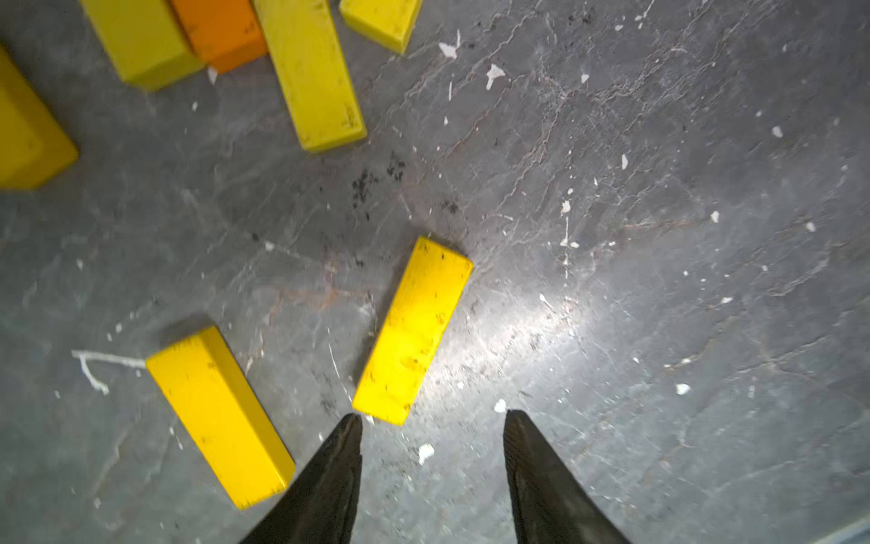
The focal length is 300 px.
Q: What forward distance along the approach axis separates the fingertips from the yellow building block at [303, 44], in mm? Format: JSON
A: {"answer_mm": 92}
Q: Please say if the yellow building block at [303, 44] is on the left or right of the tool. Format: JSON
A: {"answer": "left"}
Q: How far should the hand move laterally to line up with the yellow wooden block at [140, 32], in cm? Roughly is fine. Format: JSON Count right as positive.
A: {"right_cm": -12}
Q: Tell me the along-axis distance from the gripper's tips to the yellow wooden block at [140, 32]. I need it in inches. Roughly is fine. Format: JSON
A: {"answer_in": 3}
